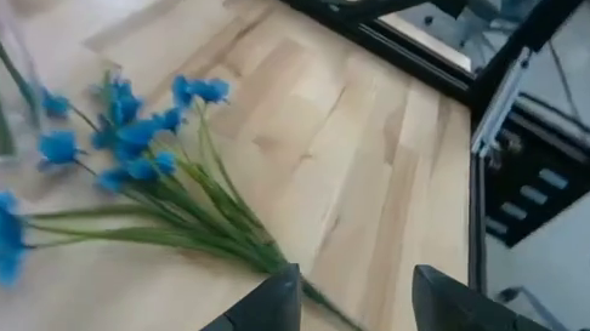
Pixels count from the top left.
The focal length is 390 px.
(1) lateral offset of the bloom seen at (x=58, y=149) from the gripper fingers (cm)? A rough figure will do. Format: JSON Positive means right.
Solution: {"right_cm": -18}
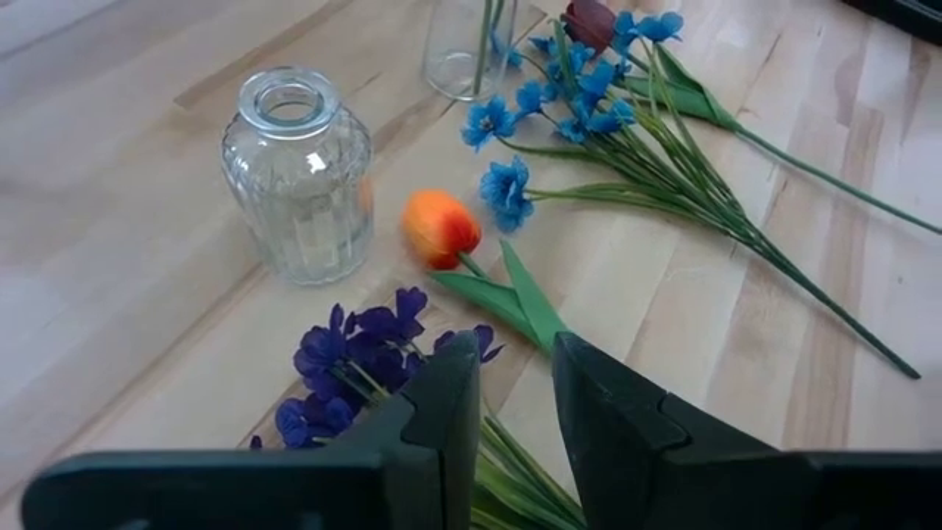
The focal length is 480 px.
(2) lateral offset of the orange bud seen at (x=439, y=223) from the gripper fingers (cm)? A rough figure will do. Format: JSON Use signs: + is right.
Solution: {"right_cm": -3}
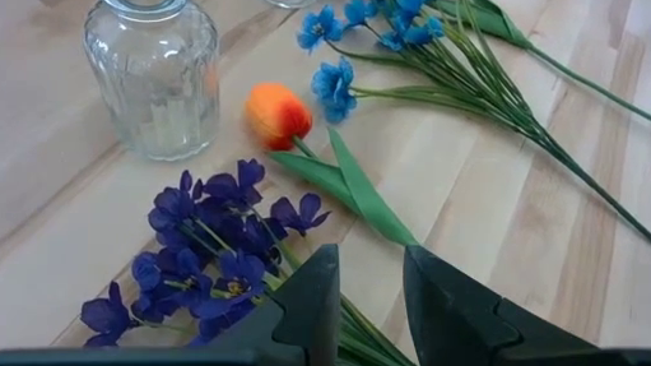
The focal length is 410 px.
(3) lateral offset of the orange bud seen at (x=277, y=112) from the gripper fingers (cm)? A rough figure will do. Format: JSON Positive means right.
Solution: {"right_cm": -5}
